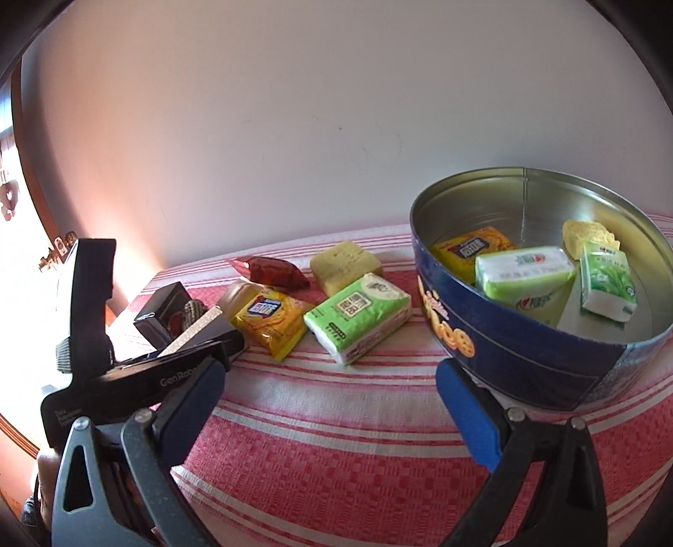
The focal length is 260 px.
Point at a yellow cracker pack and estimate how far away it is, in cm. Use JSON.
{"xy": [272, 318], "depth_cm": 22.0}
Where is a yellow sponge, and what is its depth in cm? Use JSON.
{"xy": [344, 263], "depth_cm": 24.1}
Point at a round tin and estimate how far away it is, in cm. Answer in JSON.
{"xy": [545, 352], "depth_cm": 8.3}
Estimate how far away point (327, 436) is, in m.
0.142
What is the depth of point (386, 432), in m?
0.133
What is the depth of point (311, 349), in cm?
20.3
